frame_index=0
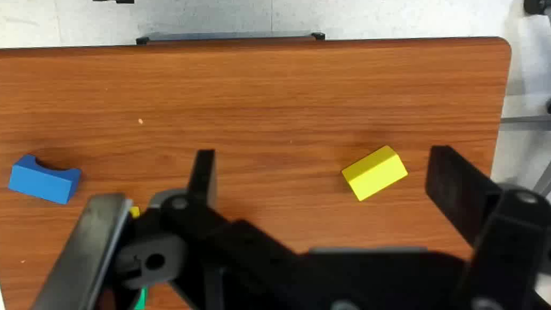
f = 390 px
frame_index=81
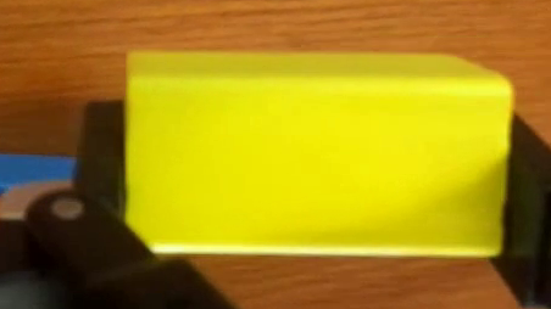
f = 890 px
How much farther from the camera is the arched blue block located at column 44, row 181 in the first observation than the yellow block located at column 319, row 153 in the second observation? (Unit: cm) 25.9 centimeters
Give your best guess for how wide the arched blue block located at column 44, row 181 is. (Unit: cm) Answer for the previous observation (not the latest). 3.5 centimeters
